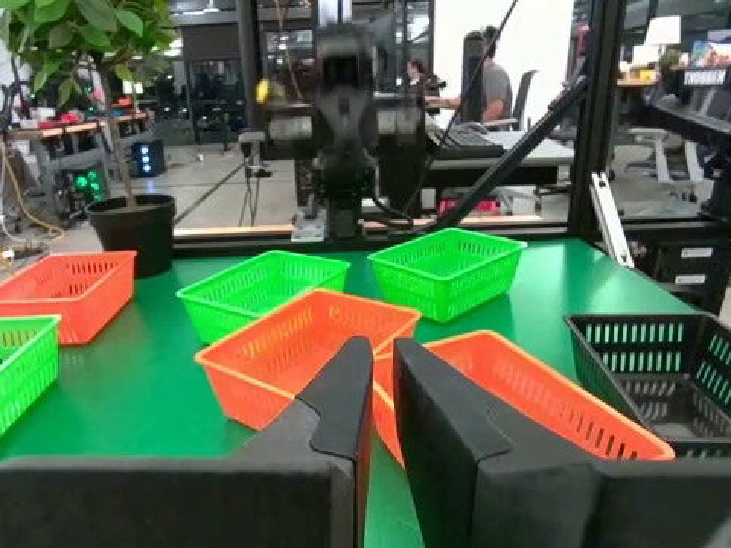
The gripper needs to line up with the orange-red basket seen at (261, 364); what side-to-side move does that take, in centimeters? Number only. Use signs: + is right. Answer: -7.2
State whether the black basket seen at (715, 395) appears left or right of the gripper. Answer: right
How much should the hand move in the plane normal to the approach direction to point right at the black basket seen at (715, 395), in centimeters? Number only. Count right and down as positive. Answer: 28.1, 15.5
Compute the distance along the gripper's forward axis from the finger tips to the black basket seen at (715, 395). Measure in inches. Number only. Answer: 8.8
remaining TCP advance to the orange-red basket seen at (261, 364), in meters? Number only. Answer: 0.281
